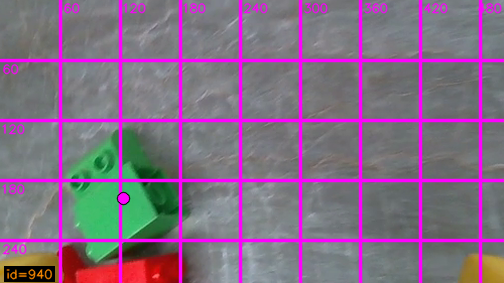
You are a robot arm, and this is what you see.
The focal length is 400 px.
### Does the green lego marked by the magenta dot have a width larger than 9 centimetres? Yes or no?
No.

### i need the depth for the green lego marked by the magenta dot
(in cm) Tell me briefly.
The camera is 18.5 centimetres from the green lego marked by the magenta dot.

